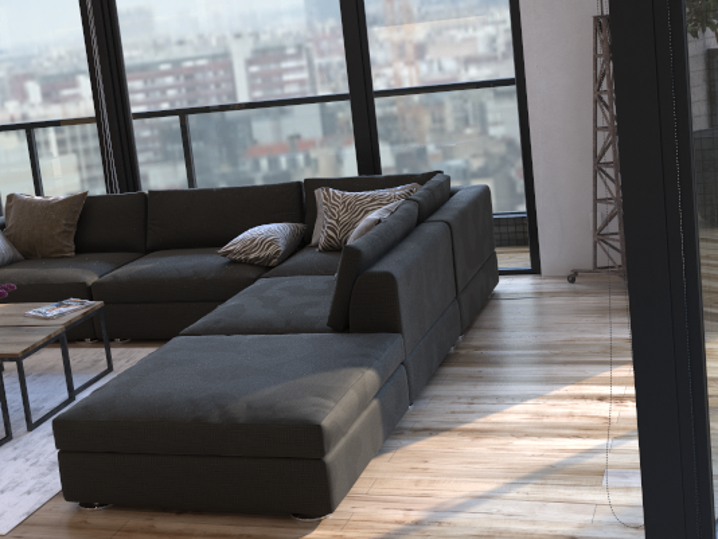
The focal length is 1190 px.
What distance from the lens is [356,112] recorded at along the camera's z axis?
6.87 meters

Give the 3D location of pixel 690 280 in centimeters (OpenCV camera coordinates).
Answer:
(80, 2, 298)

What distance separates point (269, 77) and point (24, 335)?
8.24 feet

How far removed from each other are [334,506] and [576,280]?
10.2 feet

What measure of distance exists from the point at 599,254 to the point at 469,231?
1.05m

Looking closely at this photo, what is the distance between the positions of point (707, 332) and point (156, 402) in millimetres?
1865

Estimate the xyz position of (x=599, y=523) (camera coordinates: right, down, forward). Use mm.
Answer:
(716, 761, 3687)

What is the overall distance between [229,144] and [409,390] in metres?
2.90

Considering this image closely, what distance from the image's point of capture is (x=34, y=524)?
4044 mm

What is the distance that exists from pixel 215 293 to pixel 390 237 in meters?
1.31

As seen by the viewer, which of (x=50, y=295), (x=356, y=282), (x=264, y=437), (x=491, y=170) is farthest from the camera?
(x=491, y=170)

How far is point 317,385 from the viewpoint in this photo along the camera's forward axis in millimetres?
4049

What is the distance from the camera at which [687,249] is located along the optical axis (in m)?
2.96

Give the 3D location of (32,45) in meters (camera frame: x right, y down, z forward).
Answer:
(-2.07, -1.43, 7.41)

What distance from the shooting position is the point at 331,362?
4.28m

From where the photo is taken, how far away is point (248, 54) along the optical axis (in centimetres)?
701

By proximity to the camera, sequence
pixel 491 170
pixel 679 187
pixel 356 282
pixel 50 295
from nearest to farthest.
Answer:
pixel 679 187, pixel 356 282, pixel 50 295, pixel 491 170

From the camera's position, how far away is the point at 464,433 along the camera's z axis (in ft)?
14.8

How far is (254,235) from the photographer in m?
6.14

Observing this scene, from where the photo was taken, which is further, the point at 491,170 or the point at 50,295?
the point at 491,170

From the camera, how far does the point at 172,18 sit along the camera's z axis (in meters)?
7.10

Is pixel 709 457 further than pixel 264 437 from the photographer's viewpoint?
No

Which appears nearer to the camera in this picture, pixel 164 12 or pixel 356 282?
pixel 356 282
